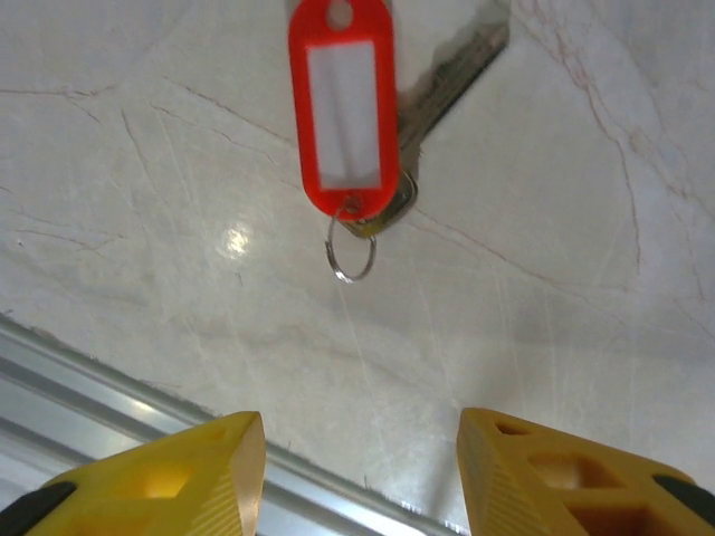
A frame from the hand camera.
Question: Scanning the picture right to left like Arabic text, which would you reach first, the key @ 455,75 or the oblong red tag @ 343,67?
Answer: the key

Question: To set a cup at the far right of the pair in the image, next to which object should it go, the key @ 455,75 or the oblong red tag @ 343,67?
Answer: the key

